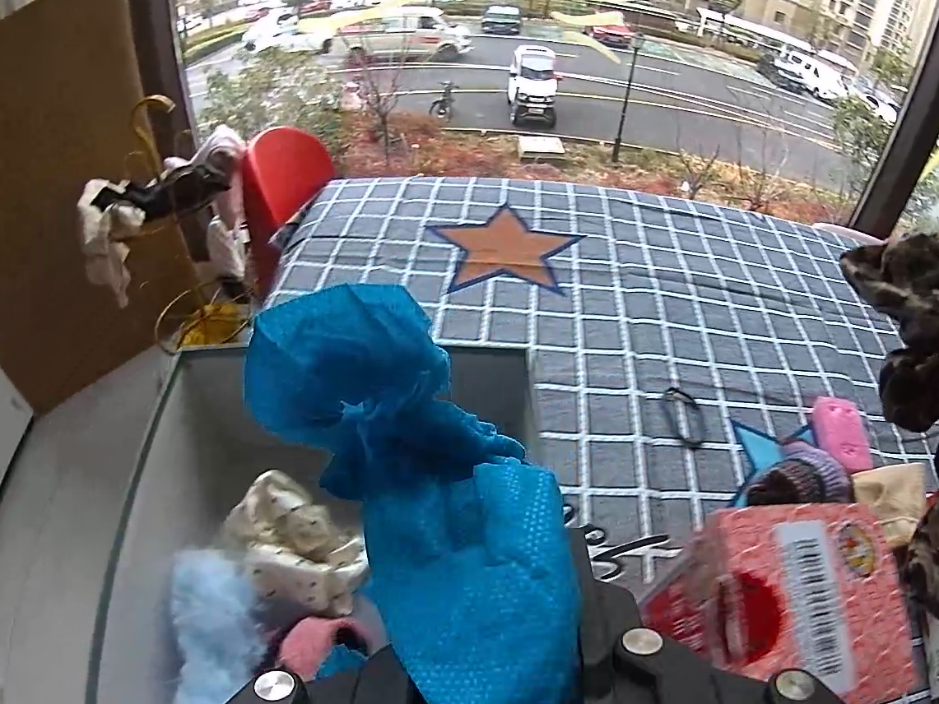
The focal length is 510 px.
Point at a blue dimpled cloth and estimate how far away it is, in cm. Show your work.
Location: (454, 516)
Endpoints: (371, 573), (560, 492)
Size in pixels = √((560 − 371)² + (573 − 492)²) = 206 px
Physical size ≈ 3.8 cm
Distance = focal length × physical size / size in pixels = 510 × 3.8 / 206 = 9.4 cm
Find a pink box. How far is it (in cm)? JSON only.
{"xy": [800, 581], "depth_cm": 14.0}
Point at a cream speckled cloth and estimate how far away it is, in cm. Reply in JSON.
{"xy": [298, 540], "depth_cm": 23.4}
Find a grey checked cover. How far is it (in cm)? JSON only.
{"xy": [709, 285], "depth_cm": 47.2}
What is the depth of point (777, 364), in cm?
41.6
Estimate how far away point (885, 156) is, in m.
0.880
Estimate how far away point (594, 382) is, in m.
0.377
